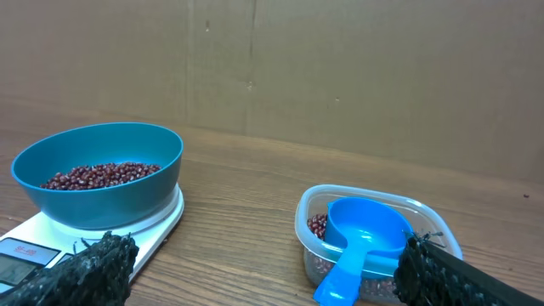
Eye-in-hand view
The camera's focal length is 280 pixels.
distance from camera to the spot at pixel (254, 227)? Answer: 36.7 centimeters.
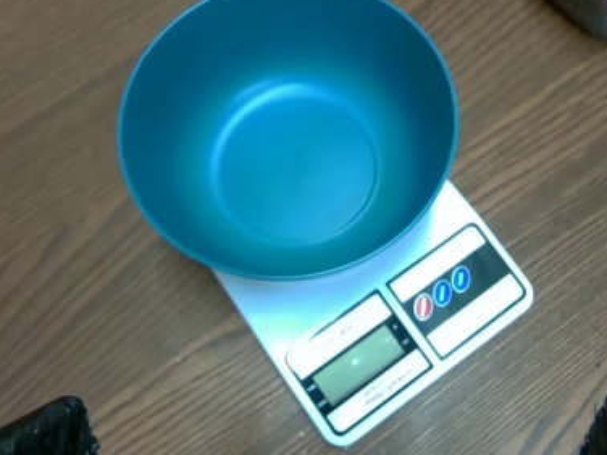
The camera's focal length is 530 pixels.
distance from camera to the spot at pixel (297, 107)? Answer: 33.2 centimeters.
